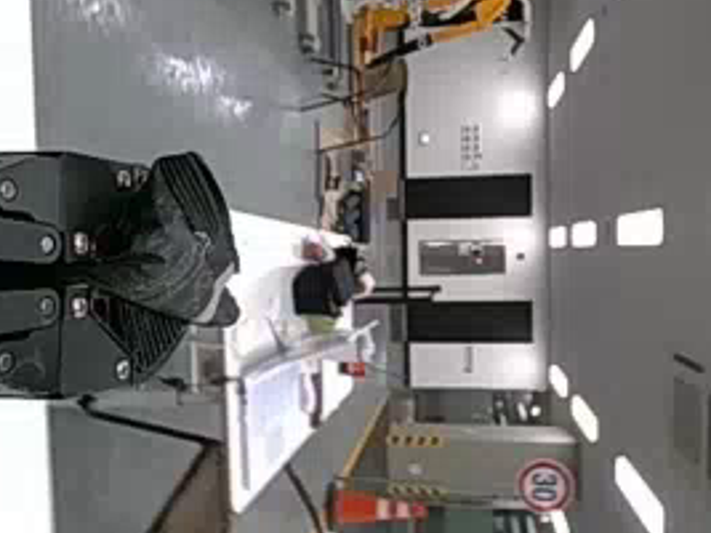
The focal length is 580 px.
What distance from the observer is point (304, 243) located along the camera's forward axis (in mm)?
1671

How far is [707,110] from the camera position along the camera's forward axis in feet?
11.684

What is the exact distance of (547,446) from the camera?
743.0 centimetres

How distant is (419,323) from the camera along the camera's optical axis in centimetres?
865.9

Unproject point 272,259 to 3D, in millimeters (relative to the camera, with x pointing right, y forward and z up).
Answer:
(-197, 1393, 16)

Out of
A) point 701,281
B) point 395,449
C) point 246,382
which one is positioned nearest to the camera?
point 246,382

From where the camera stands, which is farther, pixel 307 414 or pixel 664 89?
pixel 664 89

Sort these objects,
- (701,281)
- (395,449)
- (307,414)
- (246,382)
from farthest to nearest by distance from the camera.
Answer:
(395,449), (701,281), (307,414), (246,382)

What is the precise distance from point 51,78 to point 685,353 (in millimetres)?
4035

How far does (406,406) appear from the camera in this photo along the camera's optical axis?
877.4 cm

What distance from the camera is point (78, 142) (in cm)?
190.5

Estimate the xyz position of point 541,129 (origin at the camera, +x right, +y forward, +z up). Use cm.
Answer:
(266.9, 816.6, 196.5)

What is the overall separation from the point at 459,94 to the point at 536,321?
3.498m

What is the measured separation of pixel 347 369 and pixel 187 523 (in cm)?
74.2

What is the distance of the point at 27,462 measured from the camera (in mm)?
536

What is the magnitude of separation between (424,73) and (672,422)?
598.9 cm

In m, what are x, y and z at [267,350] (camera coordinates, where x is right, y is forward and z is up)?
(-0.200, 1.323, -0.192)

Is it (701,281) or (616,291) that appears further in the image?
(616,291)

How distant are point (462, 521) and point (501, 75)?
23.909 ft

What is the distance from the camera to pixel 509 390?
8519mm

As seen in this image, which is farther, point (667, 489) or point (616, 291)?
point (616, 291)

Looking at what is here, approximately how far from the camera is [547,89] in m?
8.090

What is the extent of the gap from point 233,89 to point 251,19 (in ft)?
1.934
